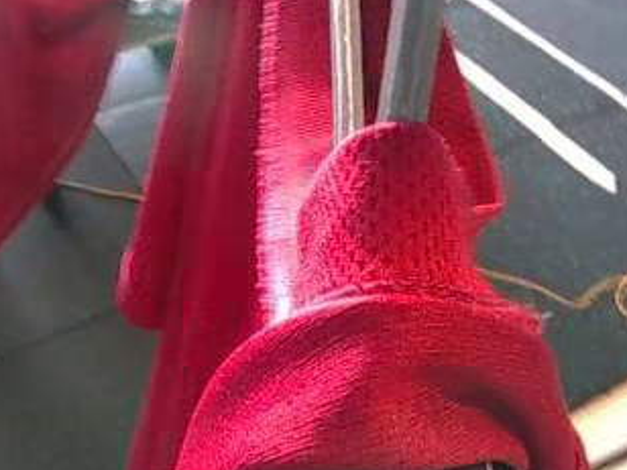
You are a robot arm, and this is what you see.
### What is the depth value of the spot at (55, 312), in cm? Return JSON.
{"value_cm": 106.0}

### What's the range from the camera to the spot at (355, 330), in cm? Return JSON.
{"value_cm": 7.6}

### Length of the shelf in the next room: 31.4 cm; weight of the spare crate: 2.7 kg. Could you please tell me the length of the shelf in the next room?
31.4 cm

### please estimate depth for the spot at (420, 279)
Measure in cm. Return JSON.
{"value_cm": 8.2}

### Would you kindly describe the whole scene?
Folds of textured cloth fill much of the view, with two narrow, straight bars reaching down to it from the top. Behind it is a dark grey surface with white stripes at the upper right, and a thin tan cord or string is visible on either side.

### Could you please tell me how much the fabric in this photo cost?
Can't tell from the photo.

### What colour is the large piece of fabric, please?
The fabric is red.

